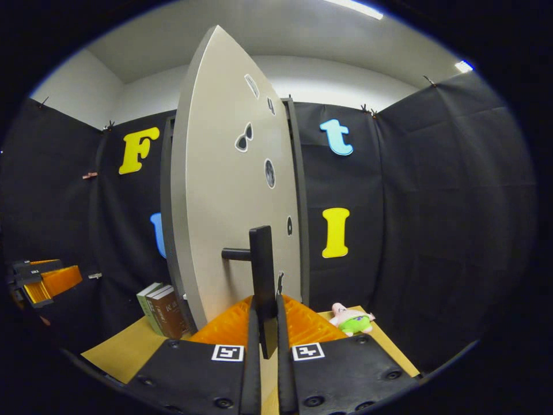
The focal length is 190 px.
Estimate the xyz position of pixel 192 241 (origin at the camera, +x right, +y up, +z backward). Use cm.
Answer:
(-5.3, -2.5, -10.7)

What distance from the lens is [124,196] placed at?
2.219 ft

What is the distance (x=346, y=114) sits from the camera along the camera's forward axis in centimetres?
106.7

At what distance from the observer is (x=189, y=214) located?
0.108 metres

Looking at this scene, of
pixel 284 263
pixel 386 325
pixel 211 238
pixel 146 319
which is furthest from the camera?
pixel 386 325

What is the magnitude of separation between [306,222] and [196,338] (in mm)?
392

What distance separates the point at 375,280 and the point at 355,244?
400 millimetres

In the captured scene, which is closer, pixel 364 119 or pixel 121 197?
pixel 121 197

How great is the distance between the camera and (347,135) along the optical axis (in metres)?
1.057

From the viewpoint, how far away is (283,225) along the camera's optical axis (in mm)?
309

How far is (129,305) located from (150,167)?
88.1cm

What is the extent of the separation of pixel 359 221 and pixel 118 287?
1477 mm

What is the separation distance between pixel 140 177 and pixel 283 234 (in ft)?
2.647

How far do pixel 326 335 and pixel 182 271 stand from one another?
100mm

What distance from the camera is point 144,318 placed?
613 mm

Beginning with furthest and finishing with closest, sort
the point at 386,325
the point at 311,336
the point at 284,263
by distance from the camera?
1. the point at 386,325
2. the point at 284,263
3. the point at 311,336

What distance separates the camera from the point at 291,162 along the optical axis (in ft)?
1.396

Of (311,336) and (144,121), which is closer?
(311,336)

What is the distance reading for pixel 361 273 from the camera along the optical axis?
1.065 metres

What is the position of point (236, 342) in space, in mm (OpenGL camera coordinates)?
(-19, -80, -70)

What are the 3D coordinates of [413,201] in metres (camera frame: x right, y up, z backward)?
(0.779, 0.044, -0.834)

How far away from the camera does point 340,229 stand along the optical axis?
1043 millimetres

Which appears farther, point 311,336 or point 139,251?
point 139,251
